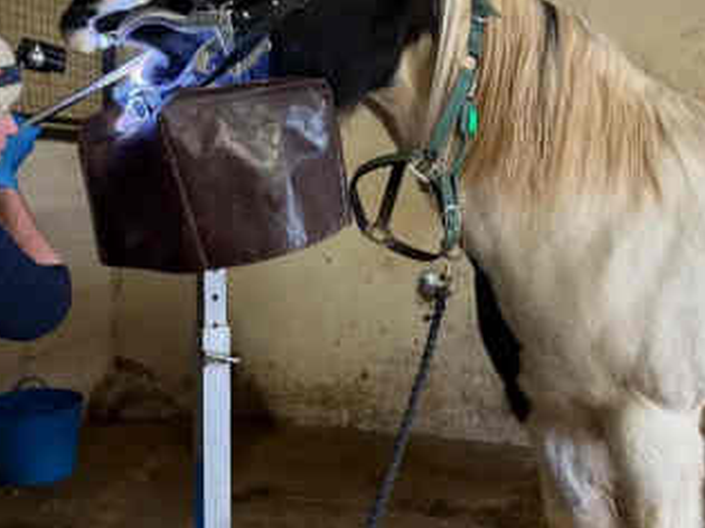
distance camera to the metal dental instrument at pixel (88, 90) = 1363 millimetres.
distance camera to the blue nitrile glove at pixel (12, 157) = 1601 millimetres.
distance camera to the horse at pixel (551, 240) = 1795 millimetres.
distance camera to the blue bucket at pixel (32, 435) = 3208 millimetres.
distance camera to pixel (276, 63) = 1645 millimetres.
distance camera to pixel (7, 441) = 3220 millimetres.
